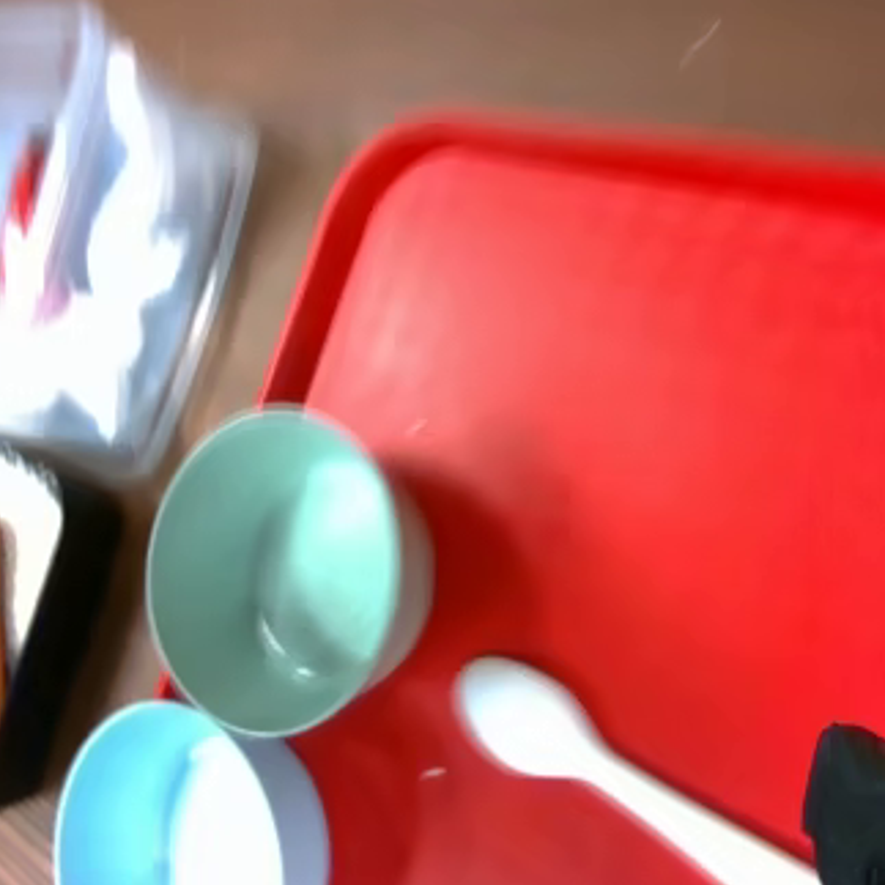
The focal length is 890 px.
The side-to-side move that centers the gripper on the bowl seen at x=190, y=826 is 8.5 centimetres left.
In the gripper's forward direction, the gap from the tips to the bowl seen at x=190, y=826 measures 20.5 centimetres.
